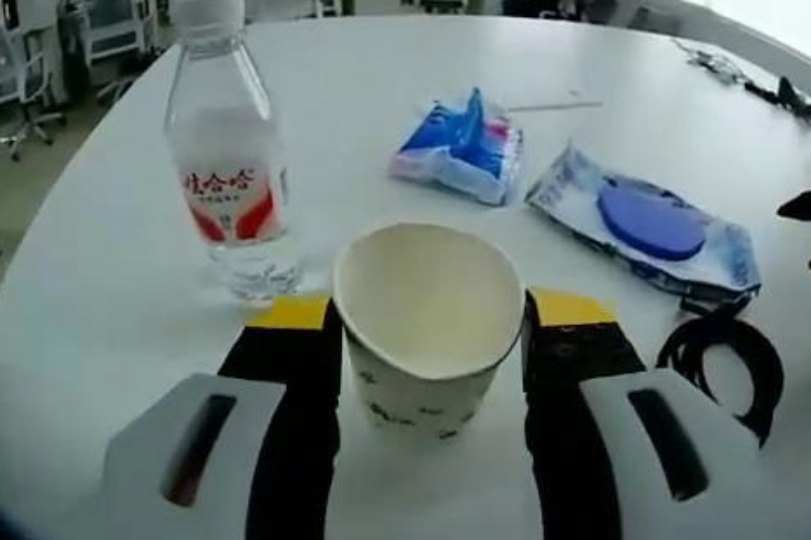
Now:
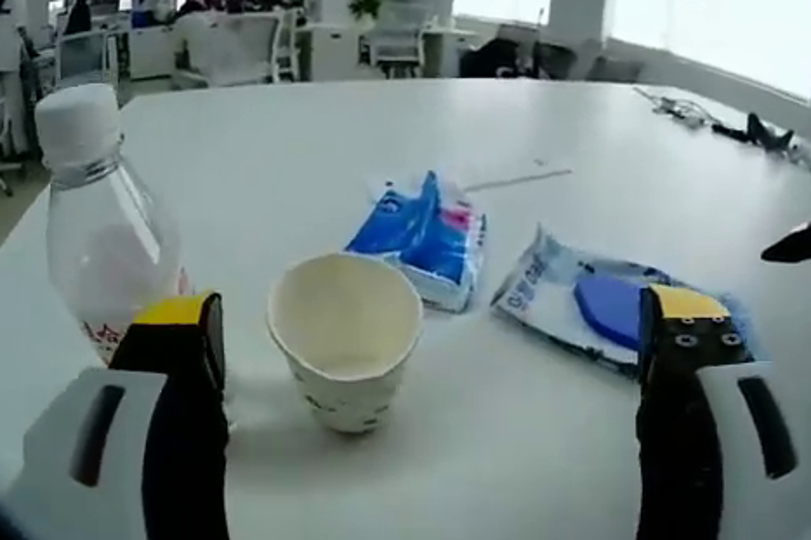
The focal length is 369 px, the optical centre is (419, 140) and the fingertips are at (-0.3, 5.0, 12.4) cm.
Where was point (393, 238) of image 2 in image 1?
[441, 142]
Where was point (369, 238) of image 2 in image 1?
[419, 143]
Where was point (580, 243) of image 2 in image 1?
[606, 162]
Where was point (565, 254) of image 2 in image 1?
[591, 168]
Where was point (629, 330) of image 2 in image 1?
[641, 236]
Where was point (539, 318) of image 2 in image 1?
[565, 215]
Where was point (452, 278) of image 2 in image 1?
[491, 174]
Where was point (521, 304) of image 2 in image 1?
[550, 202]
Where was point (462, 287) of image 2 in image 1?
[500, 184]
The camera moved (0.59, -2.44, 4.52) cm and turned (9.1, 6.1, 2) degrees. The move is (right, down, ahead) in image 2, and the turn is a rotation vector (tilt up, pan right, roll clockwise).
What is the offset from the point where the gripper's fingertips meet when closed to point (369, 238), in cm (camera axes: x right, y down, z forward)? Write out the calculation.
In image 1: (419, 143)
Lens distortion: too large to triangulate
Depth by eye: about 31.2 cm
Right of the camera: about -4.4 cm
Down from the camera: about 8.6 cm
From the fingertips = (right, down, depth) - fingertips = (-4.4, 8.6, 31.2) - (-0.3, 5.0, 12.4) = (-4.1, 3.6, 18.8) cm
Between the fingers? no
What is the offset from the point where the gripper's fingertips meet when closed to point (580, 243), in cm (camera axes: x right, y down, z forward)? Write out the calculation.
In image 1: (606, 162)
Lens distortion: too large to triangulate
Depth by eye: about 32.8 cm
Right of the camera: about 15.8 cm
Down from the camera: about 10.2 cm
From the fingertips = (right, down, depth) - fingertips = (15.8, 10.2, 32.8) - (-0.3, 5.0, 12.4) = (16.1, 5.2, 20.4) cm
Between the fingers? no
